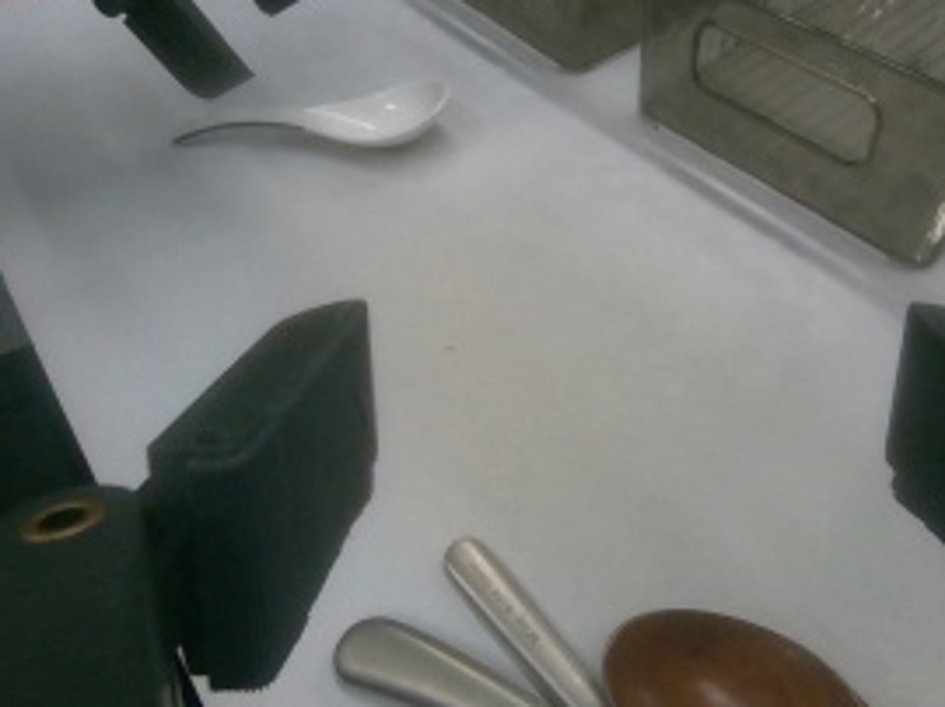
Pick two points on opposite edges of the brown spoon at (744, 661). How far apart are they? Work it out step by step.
Actual size ≈ 5.4 cm
Opposite edges: (607, 661), (820, 661)
Apparent size = 820 − 607 = 213 px
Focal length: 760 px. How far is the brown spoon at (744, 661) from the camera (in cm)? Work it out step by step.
Depth = focal length × actual size / apparent size = 760 × 5.4 / 213 = 19.3 cm
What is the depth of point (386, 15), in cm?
42.9
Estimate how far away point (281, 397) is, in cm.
7.4
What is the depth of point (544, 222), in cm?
31.7
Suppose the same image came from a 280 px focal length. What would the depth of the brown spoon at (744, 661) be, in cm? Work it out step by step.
Depth = focal length × actual size / apparent size = 280 × 5.4 / 213 = 7.1 cm
